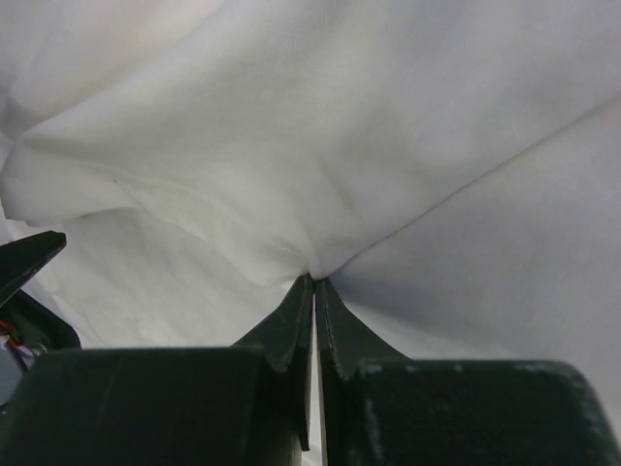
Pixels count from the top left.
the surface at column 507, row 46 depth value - 0.082 m
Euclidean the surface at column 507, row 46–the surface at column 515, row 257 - 0.056 m
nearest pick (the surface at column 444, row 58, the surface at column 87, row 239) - the surface at column 444, row 58
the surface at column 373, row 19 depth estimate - 0.090 m
